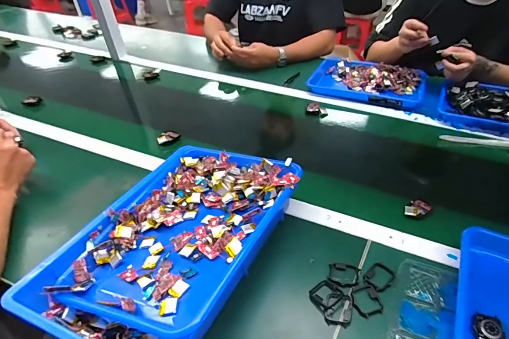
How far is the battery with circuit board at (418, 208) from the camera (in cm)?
59.1
